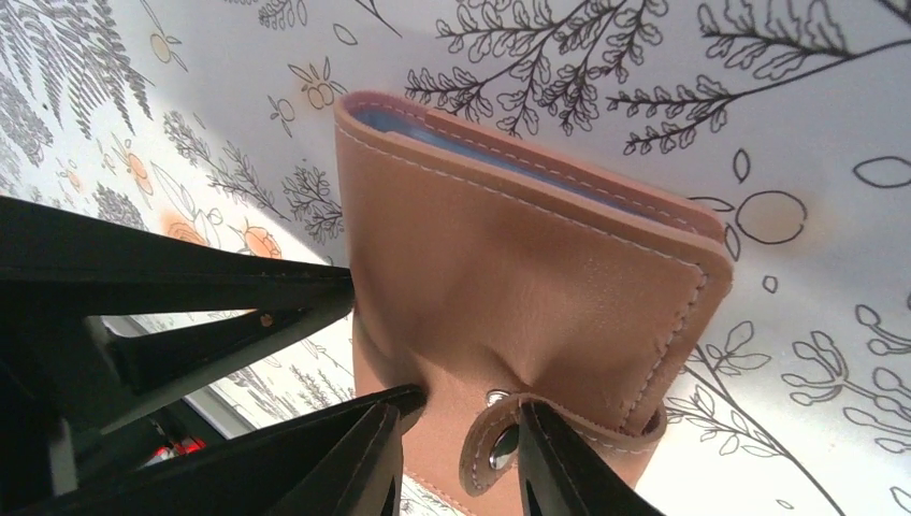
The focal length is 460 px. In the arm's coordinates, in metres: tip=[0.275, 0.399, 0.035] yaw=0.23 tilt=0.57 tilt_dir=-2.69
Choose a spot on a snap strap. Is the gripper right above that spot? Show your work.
Snap strap: at (611, 443)
Where the gripper would land: (472, 419)
Gap right in the image: about 0.027 m
Gap up in the image: about 0.005 m (as if seen from straight overhead; perspective puts the point's pixel below the landing spot)
Image right, in the arm's axes = (cos(yaw), sin(yaw)) = (cos(0.23), sin(0.23)) = (0.974, 0.228)
Image up, in the arm's axes = (-sin(yaw), cos(yaw)) = (-0.228, 0.974)
Move = gap right * image right + gap up * image up = 0.027 * (0.974, 0.228) + 0.005 * (-0.228, 0.974) = (0.025, 0.011) m
Target = tip + move = (0.275, 0.399) + (0.025, 0.011) = (0.300, 0.410) m
Length of the move = sqrt(0.025^2 + 0.011^2) = 0.027 m
Lined up (within 0.02 m)? 0.027 >= 0.02, so no
